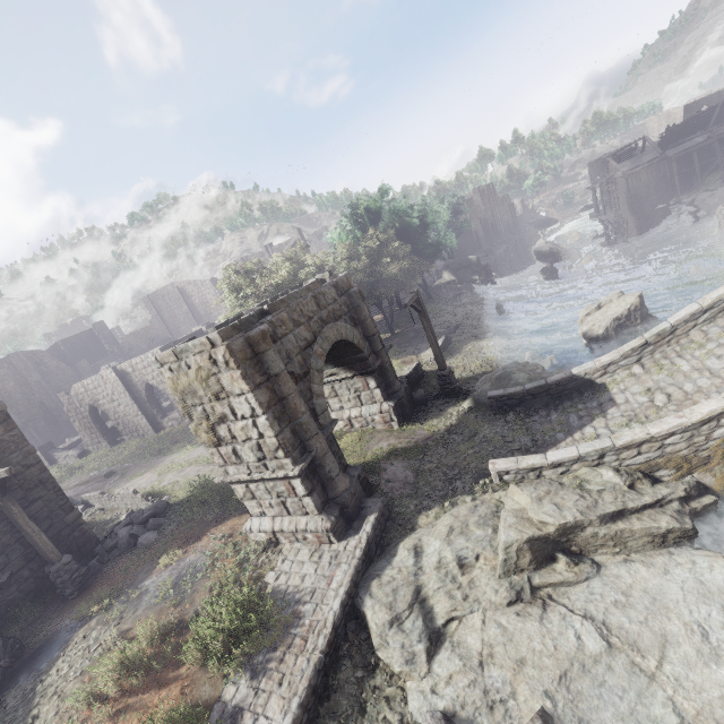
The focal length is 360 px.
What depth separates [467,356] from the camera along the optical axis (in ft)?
67.6

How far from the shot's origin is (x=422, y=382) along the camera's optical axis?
17.9 meters

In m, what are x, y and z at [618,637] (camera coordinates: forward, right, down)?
(6.20, 4.39, 4.72)

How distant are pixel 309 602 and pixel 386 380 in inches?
319

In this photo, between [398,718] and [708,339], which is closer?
[398,718]

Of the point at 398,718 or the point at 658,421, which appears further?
the point at 658,421

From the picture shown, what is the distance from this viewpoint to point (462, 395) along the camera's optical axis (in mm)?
15398

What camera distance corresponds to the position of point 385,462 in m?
12.4

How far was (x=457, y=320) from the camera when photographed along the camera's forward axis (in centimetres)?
2862

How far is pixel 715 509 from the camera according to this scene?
26.9 ft

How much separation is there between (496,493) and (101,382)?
1160 inches

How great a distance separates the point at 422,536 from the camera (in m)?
8.97

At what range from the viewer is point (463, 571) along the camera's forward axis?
779cm

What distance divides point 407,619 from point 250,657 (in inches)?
130

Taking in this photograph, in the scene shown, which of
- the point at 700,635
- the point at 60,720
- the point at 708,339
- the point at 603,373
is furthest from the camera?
the point at 603,373

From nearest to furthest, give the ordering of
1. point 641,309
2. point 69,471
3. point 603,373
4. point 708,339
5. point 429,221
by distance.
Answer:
point 708,339
point 603,373
point 641,309
point 69,471
point 429,221

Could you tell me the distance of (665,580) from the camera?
6.69 metres

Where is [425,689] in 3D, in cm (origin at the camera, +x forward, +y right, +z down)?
(625, 110, 566)

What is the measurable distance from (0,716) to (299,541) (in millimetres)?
7200

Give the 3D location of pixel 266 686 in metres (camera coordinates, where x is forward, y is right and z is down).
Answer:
(6.73, -1.78, 6.02)

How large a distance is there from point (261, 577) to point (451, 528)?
196 inches

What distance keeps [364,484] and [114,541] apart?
9902 millimetres

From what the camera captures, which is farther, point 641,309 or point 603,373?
point 641,309
